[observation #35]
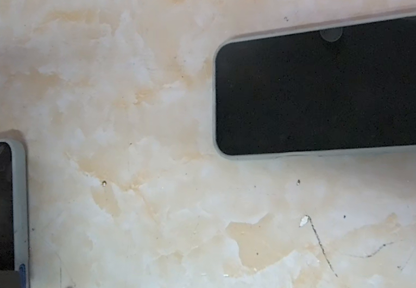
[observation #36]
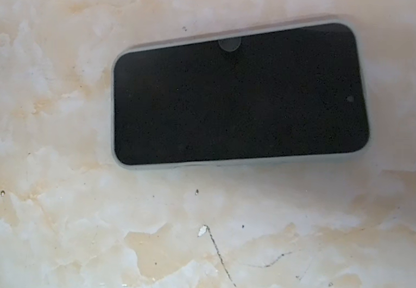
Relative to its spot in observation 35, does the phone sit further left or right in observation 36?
Left
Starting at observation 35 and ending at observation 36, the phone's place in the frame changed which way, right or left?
Left
